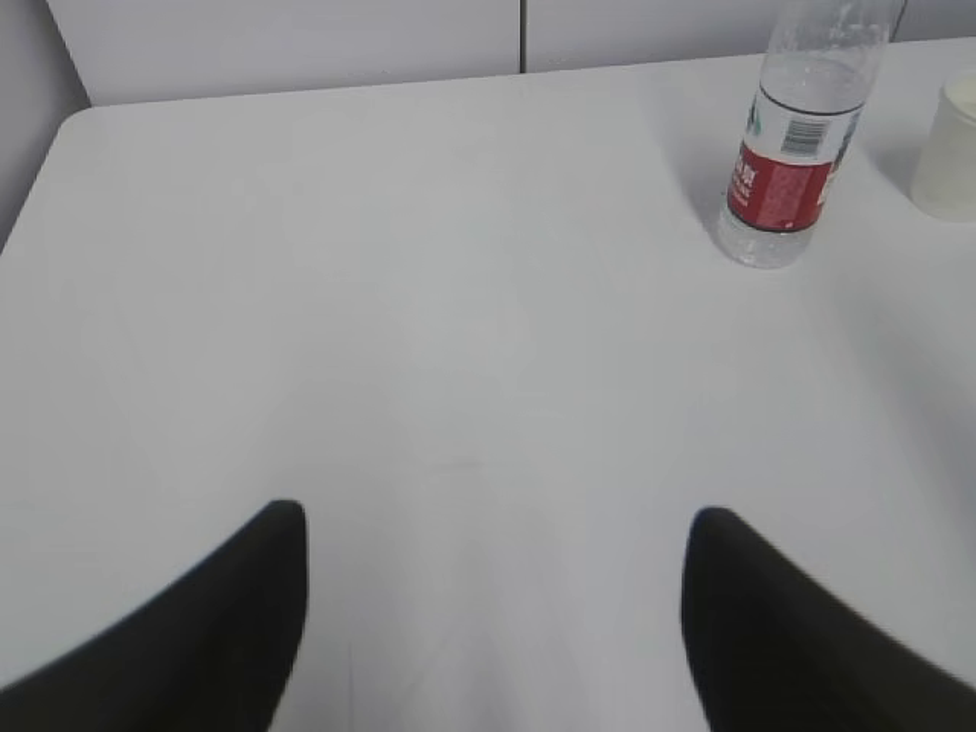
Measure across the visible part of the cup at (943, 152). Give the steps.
Real size ~ 9.1 cm
Endpoints: (943, 87), (943, 218)
Apparent size = 218 - 87 = 131 px
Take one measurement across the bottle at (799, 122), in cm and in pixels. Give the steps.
Real size ~ 5.9 cm
Endpoints: (753, 104), (849, 142)
Apparent size = sqrt((849 - 753)**2 + (142 - 104)**2) = 103 px
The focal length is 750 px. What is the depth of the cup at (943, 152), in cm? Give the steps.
Distance from the camera = focal length * real size / apparent size = 750 * 9.1 / 131 = 52.1 cm
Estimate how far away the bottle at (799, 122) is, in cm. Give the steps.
Distance from the camera = focal length * real size / apparent size = 750 * 5.9 / 103 = 43.0 cm
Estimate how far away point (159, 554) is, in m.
0.382
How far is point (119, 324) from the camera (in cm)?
49.5
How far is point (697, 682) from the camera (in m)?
0.095
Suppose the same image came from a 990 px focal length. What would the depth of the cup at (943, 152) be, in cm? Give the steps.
Distance from the camera = focal length * real size / apparent size = 990 * 9.1 / 131 = 68.8 cm
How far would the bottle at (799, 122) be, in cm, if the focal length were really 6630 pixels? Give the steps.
Distance from the camera = focal length * real size / apparent size = 6630 * 5.9 / 103 = 379.8 cm
